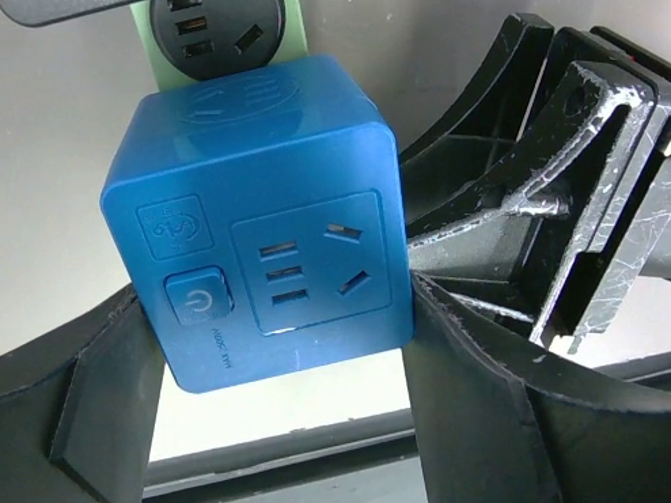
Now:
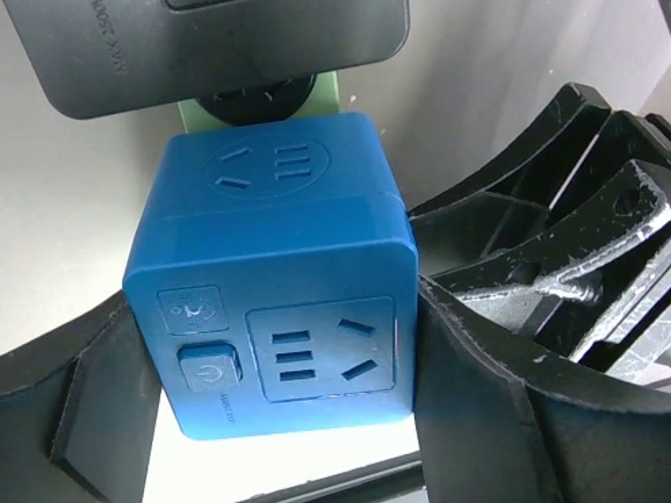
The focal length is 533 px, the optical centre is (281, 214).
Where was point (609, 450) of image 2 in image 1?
on the gripper
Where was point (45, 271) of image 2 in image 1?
[60, 163]
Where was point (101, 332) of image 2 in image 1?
on the gripper
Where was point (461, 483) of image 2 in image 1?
on the gripper
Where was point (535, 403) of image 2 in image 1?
on the gripper
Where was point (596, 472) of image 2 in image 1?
on the gripper
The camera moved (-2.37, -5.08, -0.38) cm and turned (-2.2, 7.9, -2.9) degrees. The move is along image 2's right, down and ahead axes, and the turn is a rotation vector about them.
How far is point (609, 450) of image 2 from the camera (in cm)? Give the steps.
Same point in image 1: it moves with the camera, so can't triangulate
Depth ≈ 5.1 cm
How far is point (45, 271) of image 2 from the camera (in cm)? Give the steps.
Same point in image 1: (60, 163)
Lens distortion: small
With the camera's turn undone = (60, 163) rotated by (2.2, -7.9, 2.9) degrees = (-30, 124)
Parallax in y = 124 − 271 = -147 px
Pixels from centre = 124 − 214 = -90 px
Depth = (focal length × move down − pixels from centre × move ahead) ÷ parallax = (533 × (-5.08) − (-90) × (-0.38)) ÷ (-147) = (-2707.64 − 34.2) ÷ (-147) = -2741.84 ÷ (-147) = 18.7 cm
